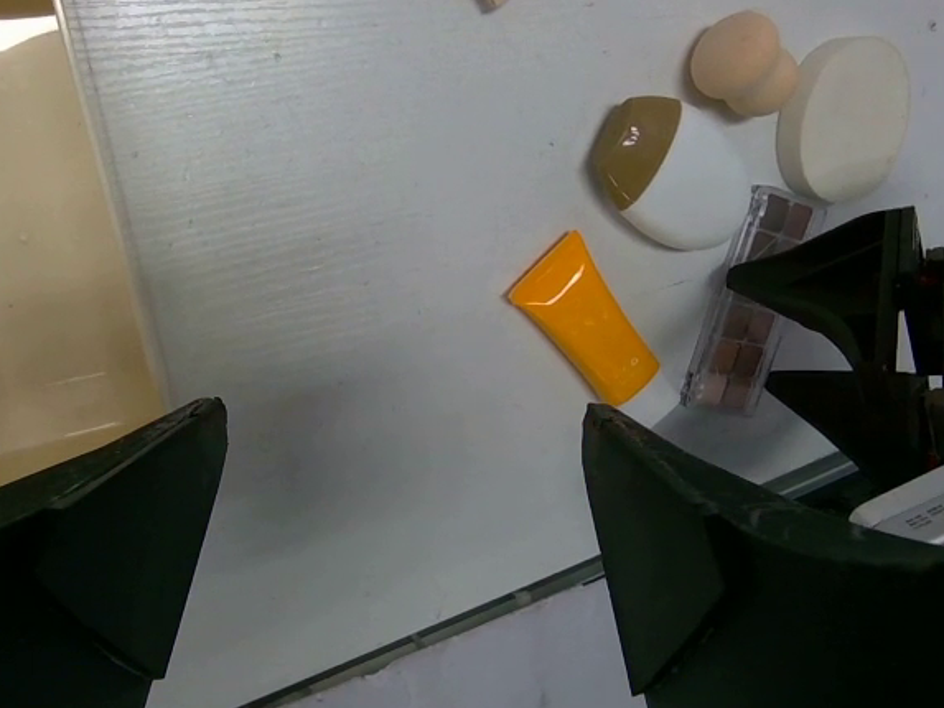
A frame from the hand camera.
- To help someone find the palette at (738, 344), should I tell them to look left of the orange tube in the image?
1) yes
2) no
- 2)
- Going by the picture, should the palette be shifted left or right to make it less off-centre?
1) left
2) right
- 1)
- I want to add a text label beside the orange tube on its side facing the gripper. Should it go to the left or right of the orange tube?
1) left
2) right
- 1)
